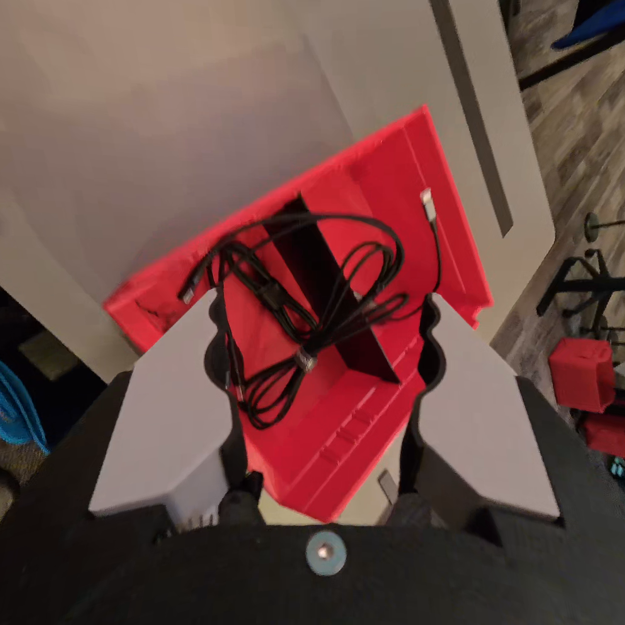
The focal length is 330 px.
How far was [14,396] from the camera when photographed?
552 millimetres

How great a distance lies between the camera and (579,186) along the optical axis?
8.234 feet

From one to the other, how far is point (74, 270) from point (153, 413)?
0.713 ft

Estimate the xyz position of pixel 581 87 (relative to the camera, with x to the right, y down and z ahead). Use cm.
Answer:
(199.8, -166.2, 246.2)

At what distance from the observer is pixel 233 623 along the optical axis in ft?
0.137

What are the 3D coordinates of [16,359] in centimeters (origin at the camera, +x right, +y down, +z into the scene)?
(-53.2, 8.7, 62.1)

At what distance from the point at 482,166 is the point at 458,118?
0.086 metres

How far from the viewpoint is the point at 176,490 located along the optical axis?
0.201ft

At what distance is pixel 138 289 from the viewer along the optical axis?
19.8 centimetres

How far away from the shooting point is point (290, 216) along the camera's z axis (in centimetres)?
24.3

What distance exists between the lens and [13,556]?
0.173ft

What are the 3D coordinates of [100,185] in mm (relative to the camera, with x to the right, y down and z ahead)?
(-153, -91, 251)

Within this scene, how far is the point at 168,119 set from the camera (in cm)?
27.6

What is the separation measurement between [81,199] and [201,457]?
251 millimetres

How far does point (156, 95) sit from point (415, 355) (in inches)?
12.67

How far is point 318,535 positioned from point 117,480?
0.040 meters

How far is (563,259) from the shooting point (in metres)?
2.395

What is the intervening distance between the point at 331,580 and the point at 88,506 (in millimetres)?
44
